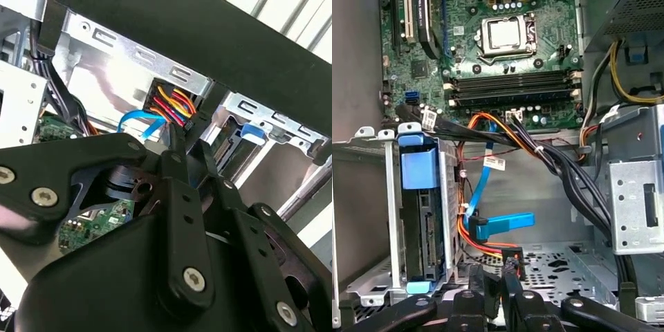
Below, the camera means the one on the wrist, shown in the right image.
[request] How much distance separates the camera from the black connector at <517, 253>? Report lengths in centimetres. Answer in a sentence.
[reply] From where the picture was taken, the black connector at <517, 253> is about 20.2 centimetres away.
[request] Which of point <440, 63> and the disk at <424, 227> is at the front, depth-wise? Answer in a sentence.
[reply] Measured from the camera, the closer of point <440, 63> and the disk at <424, 227> is the disk at <424, 227>.
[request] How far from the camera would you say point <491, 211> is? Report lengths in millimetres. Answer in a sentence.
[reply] The camera sees point <491, 211> at a depth of 349 millimetres.
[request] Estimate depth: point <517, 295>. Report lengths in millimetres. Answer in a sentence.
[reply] Relative to the camera, point <517, 295> sits at a depth of 110 millimetres.
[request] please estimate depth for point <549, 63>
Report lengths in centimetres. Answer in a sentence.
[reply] Point <549, 63> lies at roughly 33.7 centimetres from the camera.
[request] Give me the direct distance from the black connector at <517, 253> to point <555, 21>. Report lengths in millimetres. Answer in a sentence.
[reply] From the black connector at <517, 253> to point <555, 21> it is 282 millimetres.
